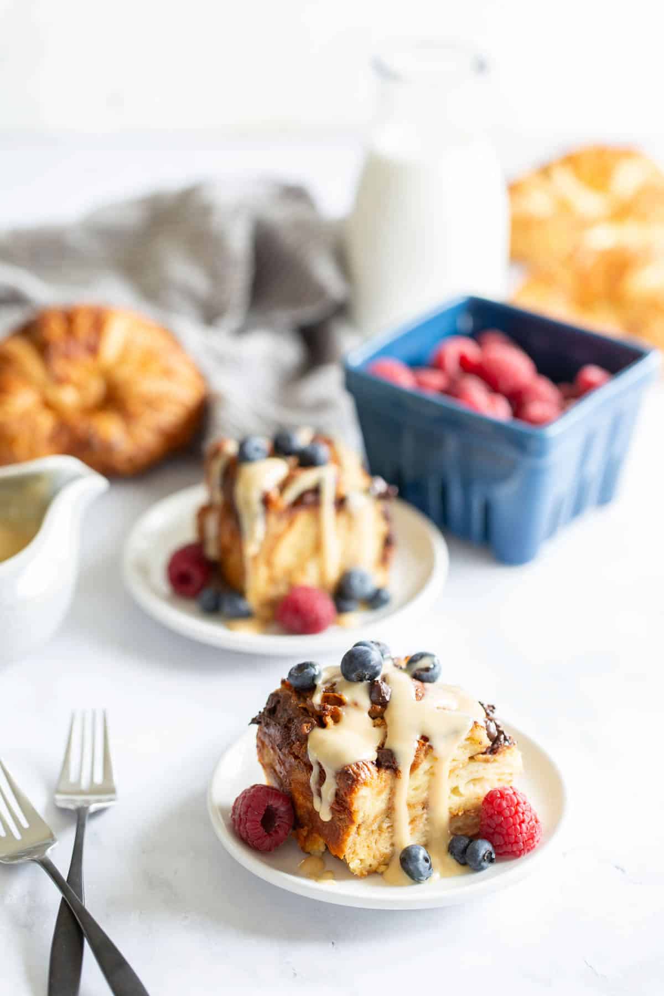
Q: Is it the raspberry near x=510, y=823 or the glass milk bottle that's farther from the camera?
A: The glass milk bottle
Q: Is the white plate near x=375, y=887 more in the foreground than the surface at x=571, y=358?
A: Yes
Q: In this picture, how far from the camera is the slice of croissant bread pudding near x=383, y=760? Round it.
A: 0.69 meters
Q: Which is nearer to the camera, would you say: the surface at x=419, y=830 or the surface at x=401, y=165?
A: The surface at x=419, y=830
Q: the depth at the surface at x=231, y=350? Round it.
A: 1.10 meters
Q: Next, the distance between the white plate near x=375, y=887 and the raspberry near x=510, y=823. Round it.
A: 0.06 meters
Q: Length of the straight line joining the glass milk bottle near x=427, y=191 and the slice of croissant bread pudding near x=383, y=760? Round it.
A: 0.50 meters
